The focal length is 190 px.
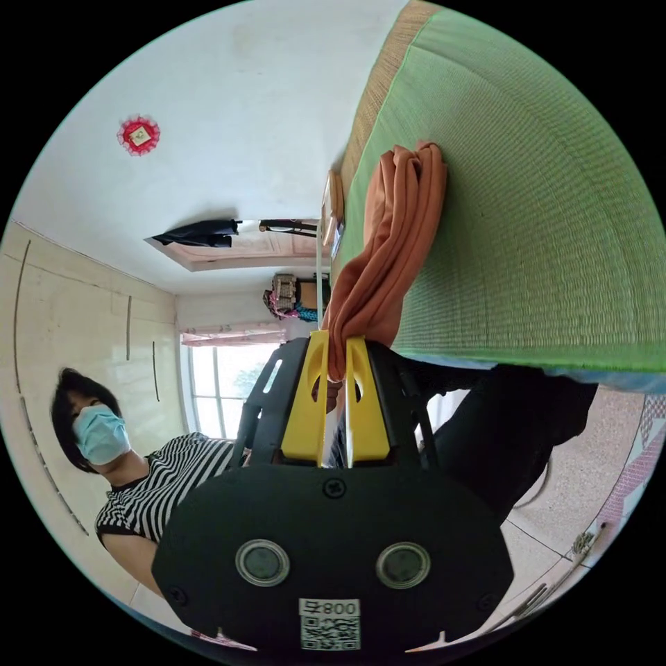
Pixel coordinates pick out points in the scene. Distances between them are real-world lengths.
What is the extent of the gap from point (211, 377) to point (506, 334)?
4.296m

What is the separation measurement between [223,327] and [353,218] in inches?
128.44

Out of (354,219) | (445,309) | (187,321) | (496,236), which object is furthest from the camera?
(187,321)

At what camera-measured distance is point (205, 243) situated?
132.1 cm

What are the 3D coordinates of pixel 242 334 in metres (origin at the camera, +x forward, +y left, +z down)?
(3.280, 1.677, -0.077)

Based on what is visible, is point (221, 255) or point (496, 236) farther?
point (221, 255)

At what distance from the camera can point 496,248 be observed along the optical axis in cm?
16.2

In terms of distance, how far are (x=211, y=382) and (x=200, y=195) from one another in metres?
3.518

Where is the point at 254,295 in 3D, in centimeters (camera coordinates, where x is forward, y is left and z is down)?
(329.1, 145.2, -77.7)

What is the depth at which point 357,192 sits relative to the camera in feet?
2.187

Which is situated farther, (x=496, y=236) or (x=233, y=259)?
(x=233, y=259)

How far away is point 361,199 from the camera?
64.2 cm

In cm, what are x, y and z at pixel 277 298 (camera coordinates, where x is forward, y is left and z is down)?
(265.8, 81.7, -56.2)

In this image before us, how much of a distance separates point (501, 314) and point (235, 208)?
5.477 feet

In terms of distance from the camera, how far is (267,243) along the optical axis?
1958mm

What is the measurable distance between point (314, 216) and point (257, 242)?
2.780 feet

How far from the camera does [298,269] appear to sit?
259.2 cm

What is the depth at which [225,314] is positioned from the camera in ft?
10.624

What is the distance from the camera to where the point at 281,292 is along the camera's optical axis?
266.6cm

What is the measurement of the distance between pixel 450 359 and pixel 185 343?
4124 millimetres

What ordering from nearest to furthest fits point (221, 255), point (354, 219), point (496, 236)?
point (496, 236)
point (354, 219)
point (221, 255)

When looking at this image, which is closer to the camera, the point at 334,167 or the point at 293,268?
the point at 334,167

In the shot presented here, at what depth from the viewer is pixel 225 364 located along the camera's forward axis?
3.468m
